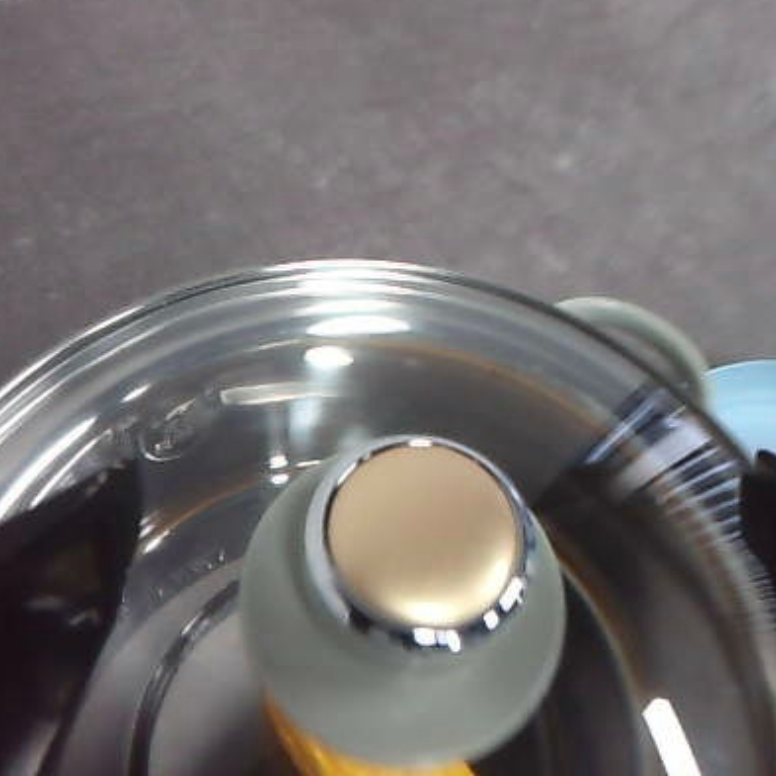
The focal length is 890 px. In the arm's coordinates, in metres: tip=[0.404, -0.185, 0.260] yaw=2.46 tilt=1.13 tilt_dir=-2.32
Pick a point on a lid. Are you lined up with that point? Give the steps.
Lid: pixel (277, 401)
Where the gripper would land, going straight down: (410, 627)
Error right in the image ≈ -0.038 m
Error up in the image ≈ 0.102 m
Image right, in the arm's axes = (cos(yaw), sin(yaw)) = (cos(2.46), sin(2.46)) = (-0.777, 0.630)
Image up, in the arm's axes = (-sin(yaw), cos(yaw)) = (-0.630, -0.777)
Move = error right · image right + error up · image up = -0.038 · (-0.777, 0.630) + 0.102 · (-0.630, -0.777) = (-0.035, -0.103) m
New position = tip + move = (0.404, -0.185) + (-0.035, -0.103) = (0.369, -0.288) m
Length of the move = √((-0.035)² + (-0.103)²) = 0.109 m
Lined up (within 0.02 m)? 0.109 ≥ 0.02, so no
